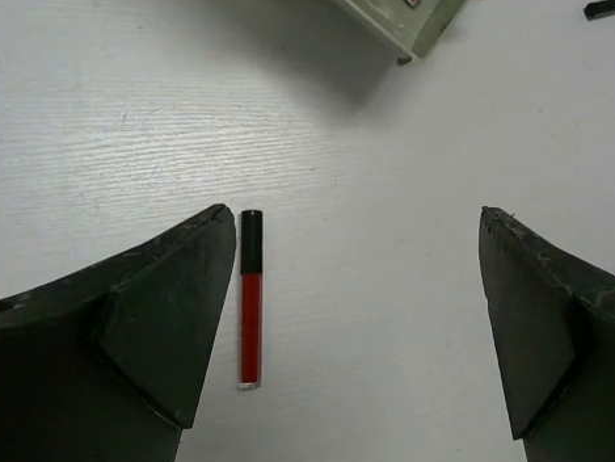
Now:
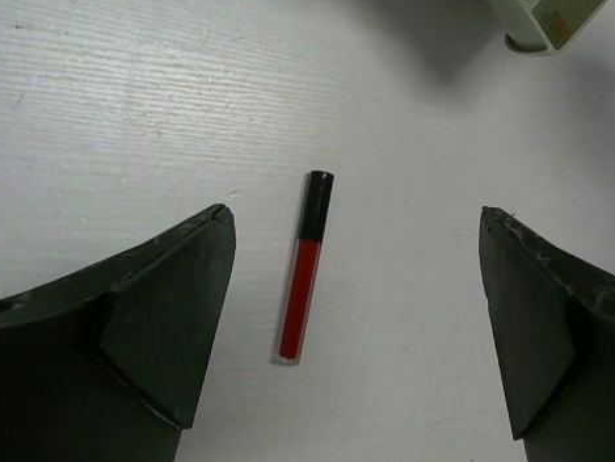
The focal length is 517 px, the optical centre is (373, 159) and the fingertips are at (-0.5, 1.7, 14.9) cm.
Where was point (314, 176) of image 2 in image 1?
[244, 216]
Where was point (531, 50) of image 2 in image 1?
[405, 62]
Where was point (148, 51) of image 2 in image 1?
[75, 140]
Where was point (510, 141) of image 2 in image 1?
[437, 142]
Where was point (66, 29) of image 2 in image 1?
[0, 138]
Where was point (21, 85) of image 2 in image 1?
out of view
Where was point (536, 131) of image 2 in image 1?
[463, 128]
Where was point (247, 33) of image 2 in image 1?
[161, 104]
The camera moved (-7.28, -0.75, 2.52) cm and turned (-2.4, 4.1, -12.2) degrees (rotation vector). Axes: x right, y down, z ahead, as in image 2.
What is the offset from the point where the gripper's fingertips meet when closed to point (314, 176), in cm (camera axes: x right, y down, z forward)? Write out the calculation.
Match in image 1: (244, 216)
Lens distortion: small
With the camera's turn undone = (244, 216) rotated by (2.4, -4.1, 12.2) degrees = (197, 162)
Disparity in x = 197 − 314 = -117 px
Pixels from centre = 197 − 373 = -176 px
Depth = (focal length × move right − pixels from centre × move ahead) ÷ disparity = (517 × (-7.28) − (-176) × 2.52) ÷ (-117) = (-3763.76 − (-443.52)) ÷ (-117) = -3320.24 ÷ (-117) = 28.4 cm
Right of the camera = (x − centre x) × depth ÷ focal length = (314 − 373) × 28.4 ÷ 517 = -3.2 cm
Down from the camera = (y − centre y) × depth ÷ focal length = (176 − 159) × 28.4 ÷ 517 = 0.9 cm
Offset = (right, down, depth) − fingertips = (-3.2, 0.9, 28.4) − (-0.5, 1.7, 14.9) = (-2.7, -0.8, 13.5) cm
Would the fingertips close on that exact spot? no
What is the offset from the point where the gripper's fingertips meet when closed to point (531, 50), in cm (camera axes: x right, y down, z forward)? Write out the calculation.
Match in image 1: (405, 62)
Lens distortion: small
With the camera's turn undone = (405, 62) rotated by (2.4, -4.1, 12.2) degrees = (391, 45)
Disparity in x = 391 − 531 = -140 px
Pixels from centre = 391 − 373 = 18 px
Depth = (focal length × move right − pixels from centre × move ahead) ÷ disparity = (517 × (-7.28) − 18 × 2.52) ÷ (-140) = (-3763.76 − 45.36) ÷ (-140) = -3809.12 ÷ (-140) = 27.2 cm
Right of the camera = (x − centre x) × depth ÷ focal length = (531 − 373) × 27.2 ÷ 517 = 8.3 cm
Down from the camera = (y − centre y) × depth ÷ focal length = (50 − 159) × 27.2 ÷ 517 = -5.7 cm
Offset = (right, down, depth) − fingertips = (8.3, -5.7, 27.2) − (-0.5, 1.7, 14.9) = (8.8, -7.4, 12.3) cm
Would the fingertips close on that exact spot? no
